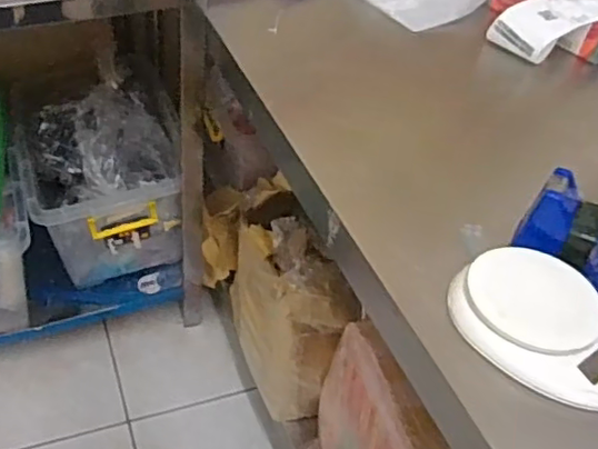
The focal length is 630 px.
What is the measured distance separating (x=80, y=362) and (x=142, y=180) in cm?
46.0

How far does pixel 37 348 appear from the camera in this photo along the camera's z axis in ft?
4.670

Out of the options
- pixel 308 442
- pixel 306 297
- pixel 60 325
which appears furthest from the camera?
pixel 60 325

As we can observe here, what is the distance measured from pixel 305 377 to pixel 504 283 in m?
0.617

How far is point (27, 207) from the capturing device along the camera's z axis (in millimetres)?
1174

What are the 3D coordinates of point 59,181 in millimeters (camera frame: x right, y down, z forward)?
(-563, -100, 1412)

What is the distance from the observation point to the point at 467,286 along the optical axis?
58.4 centimetres

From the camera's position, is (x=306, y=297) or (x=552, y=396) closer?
(x=552, y=396)

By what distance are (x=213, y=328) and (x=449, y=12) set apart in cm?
87.8

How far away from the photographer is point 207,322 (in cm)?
152.1

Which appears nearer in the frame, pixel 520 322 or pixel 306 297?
pixel 520 322

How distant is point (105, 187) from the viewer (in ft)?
4.045

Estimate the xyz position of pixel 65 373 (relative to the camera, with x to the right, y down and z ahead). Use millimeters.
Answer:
(-538, 345, 1388)

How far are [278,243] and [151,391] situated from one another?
23.55 inches

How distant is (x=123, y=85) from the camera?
1.436m

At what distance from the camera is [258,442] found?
4.366ft

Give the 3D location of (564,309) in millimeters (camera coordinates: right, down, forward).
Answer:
(214, 71, 576)

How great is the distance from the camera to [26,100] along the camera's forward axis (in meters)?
1.467

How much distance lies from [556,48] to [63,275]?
1026 mm

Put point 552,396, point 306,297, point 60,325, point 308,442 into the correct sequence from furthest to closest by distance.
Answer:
point 60,325
point 308,442
point 306,297
point 552,396

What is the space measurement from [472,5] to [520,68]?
13.1 centimetres

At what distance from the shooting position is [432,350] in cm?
57.3
